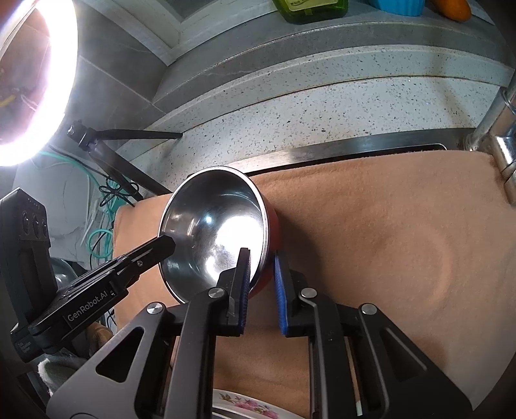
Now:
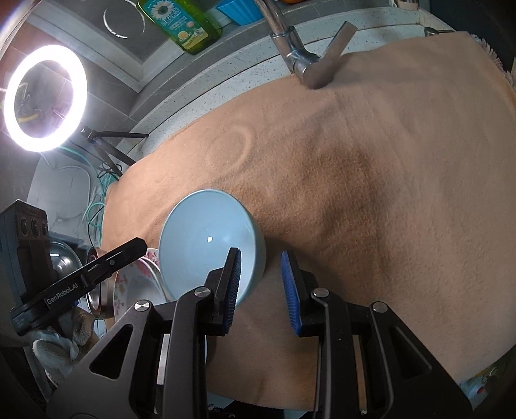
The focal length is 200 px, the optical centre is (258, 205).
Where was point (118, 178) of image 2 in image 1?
[132, 202]
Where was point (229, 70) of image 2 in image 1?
[354, 70]
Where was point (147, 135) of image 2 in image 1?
[179, 136]
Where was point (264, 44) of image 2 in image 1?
[415, 56]
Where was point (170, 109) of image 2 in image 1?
[230, 102]
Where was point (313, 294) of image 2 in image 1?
on the gripper
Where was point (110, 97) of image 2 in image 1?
[122, 69]
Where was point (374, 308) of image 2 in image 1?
on the gripper
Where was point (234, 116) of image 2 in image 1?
[422, 202]
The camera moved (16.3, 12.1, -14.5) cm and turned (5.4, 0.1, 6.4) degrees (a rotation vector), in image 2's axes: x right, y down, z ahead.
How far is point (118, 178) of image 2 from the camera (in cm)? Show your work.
Match in image 1: (132, 202)
Lens distortion: too large to triangulate
Depth by eye: about 44.9 cm
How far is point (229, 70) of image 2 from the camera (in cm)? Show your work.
Match in image 1: (354, 70)
Lens distortion: too large to triangulate
Depth by eye: about 35.0 cm
